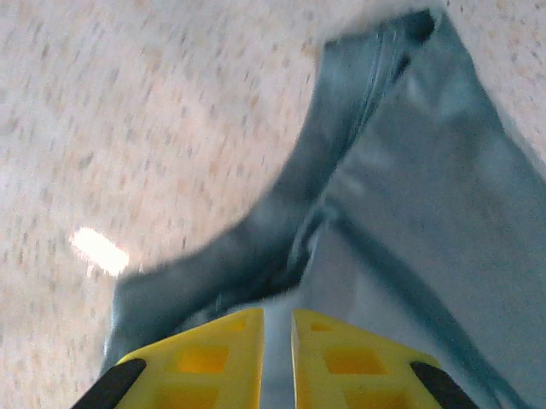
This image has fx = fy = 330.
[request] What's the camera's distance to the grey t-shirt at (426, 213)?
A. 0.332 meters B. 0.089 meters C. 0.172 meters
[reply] C.
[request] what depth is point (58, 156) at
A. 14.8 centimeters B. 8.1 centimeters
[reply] A.
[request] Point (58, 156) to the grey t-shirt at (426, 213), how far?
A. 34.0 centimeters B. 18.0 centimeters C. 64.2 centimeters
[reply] B.
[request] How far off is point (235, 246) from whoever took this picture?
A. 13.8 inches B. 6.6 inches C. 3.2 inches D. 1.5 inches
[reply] B.
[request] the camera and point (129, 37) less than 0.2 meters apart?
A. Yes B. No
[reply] A.
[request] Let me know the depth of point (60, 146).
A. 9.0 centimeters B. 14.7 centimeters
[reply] B.
